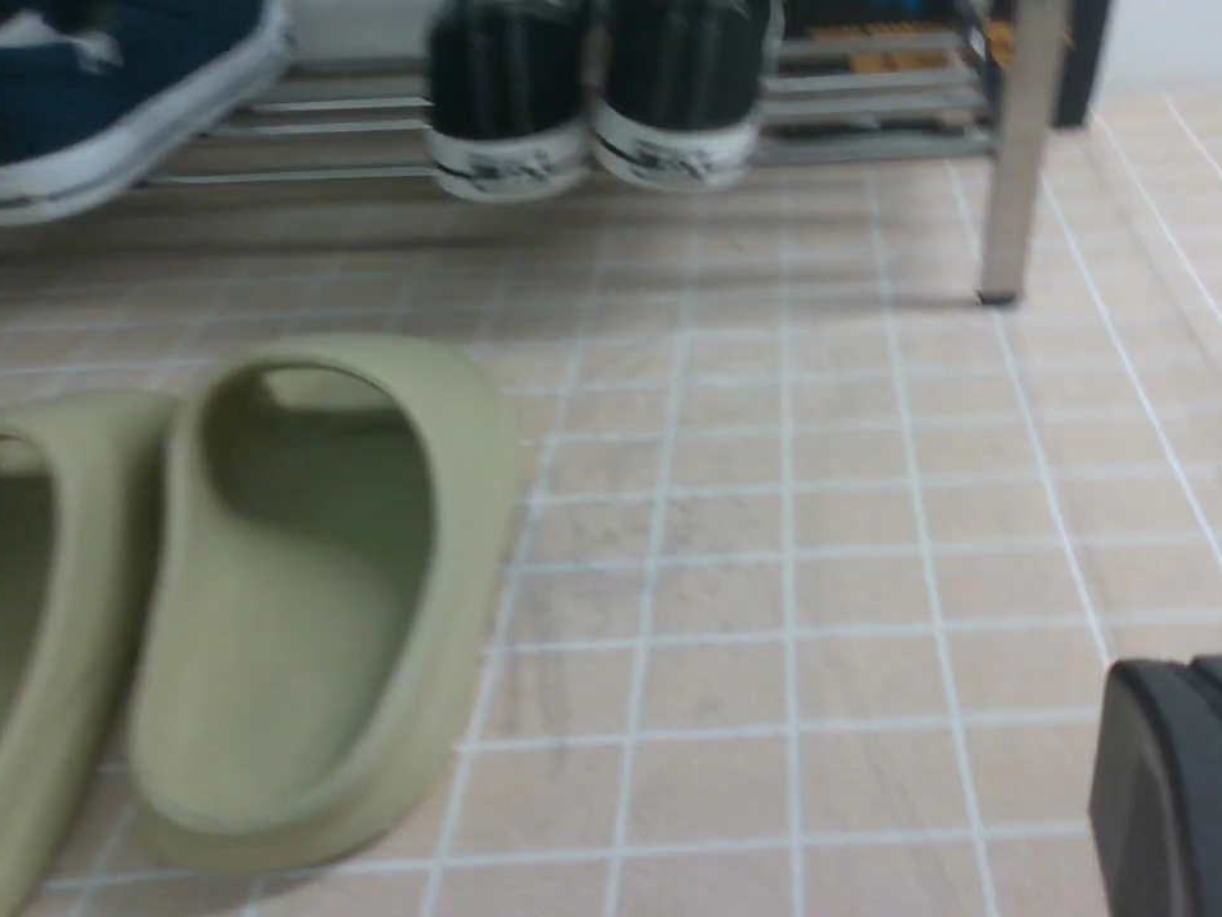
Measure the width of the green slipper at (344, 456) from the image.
around 9.8 cm
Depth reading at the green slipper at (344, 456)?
around 43.8 cm
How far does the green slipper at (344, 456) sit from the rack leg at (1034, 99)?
around 31.5 cm
